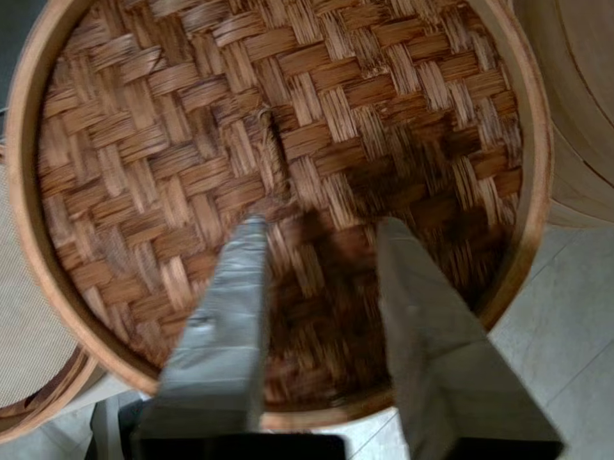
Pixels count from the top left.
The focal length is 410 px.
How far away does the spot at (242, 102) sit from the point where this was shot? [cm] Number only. 20.2
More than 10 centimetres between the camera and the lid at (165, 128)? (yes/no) yes
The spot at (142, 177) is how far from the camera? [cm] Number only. 20.3
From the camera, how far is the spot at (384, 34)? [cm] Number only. 20.7
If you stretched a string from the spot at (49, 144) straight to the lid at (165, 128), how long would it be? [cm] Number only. 6.3
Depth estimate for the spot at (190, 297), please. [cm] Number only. 20.6
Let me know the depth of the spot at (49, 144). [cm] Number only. 20.7
